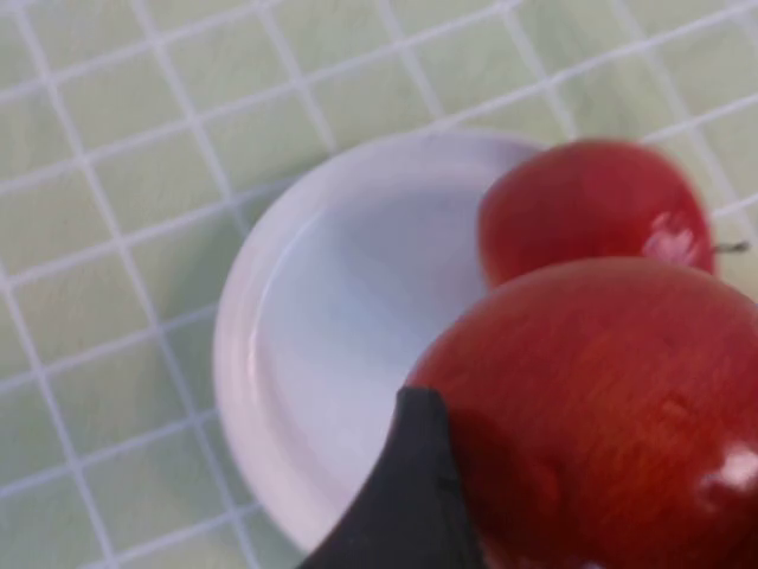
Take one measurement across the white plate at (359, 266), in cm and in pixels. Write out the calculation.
True size ≈ 15.2 cm
Edges: (238, 465), (450, 132)
Size in the image = √((450 - 238)² + (465 - 132)²) = 395 px
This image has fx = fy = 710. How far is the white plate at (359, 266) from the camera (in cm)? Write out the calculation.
Distance from the camera = focal length × true size / size in the image = 710 × 15.2 / 395 = 27.3 cm
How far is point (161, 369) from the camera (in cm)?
28.7
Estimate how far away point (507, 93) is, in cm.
30.9
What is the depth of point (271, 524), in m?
0.28
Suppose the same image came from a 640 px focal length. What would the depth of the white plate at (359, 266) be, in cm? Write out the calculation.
Distance from the camera = focal length × true size / size in the image = 640 × 15.2 / 395 = 24.6 cm
